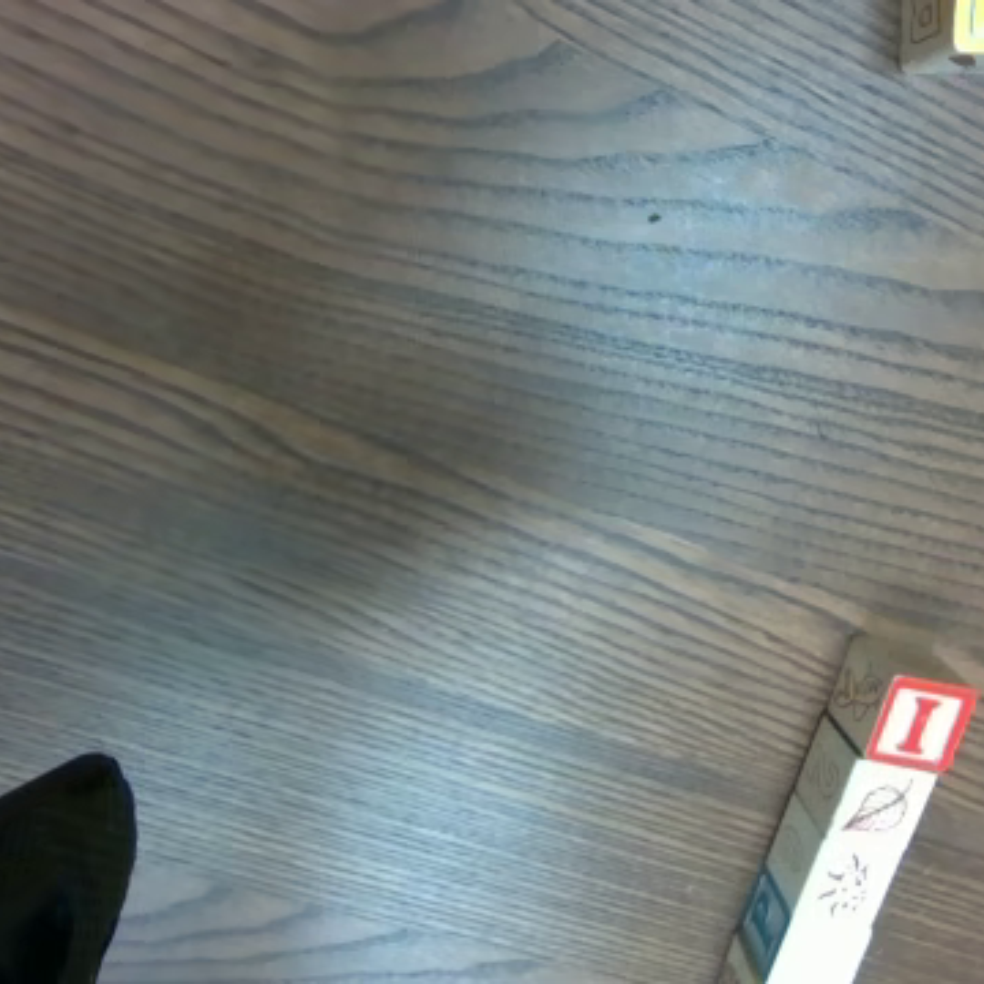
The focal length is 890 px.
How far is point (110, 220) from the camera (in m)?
0.24
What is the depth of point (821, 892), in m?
0.29
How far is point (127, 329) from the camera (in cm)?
24.4
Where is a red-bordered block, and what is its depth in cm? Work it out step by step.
Location: (925, 712)
Edge pixels: (906, 766), (936, 684)
Apparent span = √((936 - 906)² + (766 - 684)²) = 87 px
Physical span ≈ 2.9 cm
Distance = focal length · physical span / apparent span = 890 · 2.9 / 87 = 29.7 cm
